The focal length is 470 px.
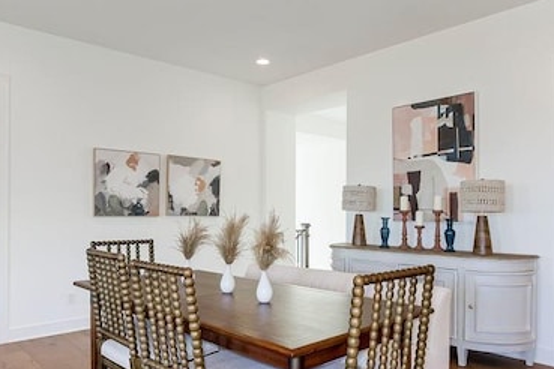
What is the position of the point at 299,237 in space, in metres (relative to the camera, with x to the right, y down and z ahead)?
(0.39, 0.91, 7.89)

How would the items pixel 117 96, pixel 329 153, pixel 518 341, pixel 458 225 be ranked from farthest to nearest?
pixel 329 153 → pixel 117 96 → pixel 458 225 → pixel 518 341

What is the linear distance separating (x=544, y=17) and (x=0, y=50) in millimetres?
4568

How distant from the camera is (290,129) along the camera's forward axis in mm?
6508

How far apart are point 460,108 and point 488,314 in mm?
1767

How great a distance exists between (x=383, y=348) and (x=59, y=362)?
297cm

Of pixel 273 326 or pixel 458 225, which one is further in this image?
pixel 458 225

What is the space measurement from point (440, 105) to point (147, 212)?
318cm

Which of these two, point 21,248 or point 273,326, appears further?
point 21,248

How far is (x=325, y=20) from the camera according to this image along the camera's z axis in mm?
4072

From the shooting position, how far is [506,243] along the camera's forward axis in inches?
148

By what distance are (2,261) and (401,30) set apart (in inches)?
162

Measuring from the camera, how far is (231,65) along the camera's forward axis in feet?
17.7

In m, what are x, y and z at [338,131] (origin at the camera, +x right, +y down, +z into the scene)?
(1.13, -0.96, 8.47)

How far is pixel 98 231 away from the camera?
189 inches

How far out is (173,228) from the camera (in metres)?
5.33

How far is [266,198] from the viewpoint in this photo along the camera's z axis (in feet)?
20.4

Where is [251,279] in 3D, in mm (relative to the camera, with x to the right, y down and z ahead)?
(-164, 629, 3065)

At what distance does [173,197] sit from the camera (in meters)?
5.34

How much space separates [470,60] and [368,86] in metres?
1.11

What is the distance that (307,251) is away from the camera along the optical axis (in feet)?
26.0

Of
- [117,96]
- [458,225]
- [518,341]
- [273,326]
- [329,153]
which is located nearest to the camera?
[273,326]

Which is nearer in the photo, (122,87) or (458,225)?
(458,225)
